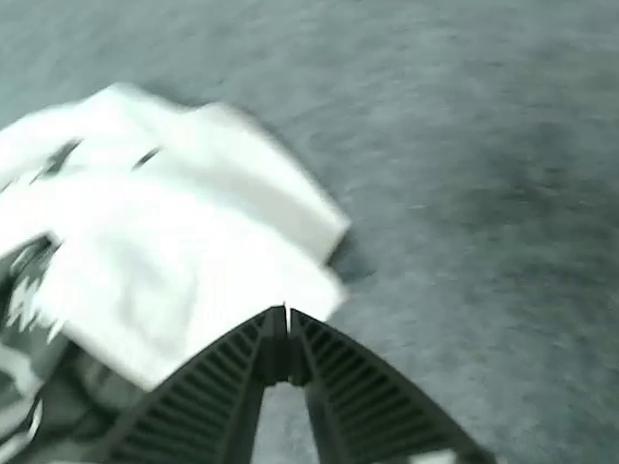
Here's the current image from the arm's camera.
[request] Which of the two, point 47,155 or the white shirt at 164,224, is further from the camera? Answer in a sentence.
[reply] Point 47,155 is farther.
[request] How far is the white shirt at 164,224 located from point 453,322 in centimeters? No need to be exact. Tell me briefly.
[reply] About 17 cm apart.
[request] Report the point-to-point distance between point 47,155 and point 218,462. (Unit: centimeters) No need to be exact. Tell me briefly.
[reply] About 26 cm.
[request] Could you check if point 216,164 is closer to the camera than 53 cm?
[reply] Yes.
[request] Depth difference? point 254,384 vs. point 218,462. (Unit: centimeters) No need to be exact. Tell me briefly.
[reply] Roughly 3 cm farther from the camera.
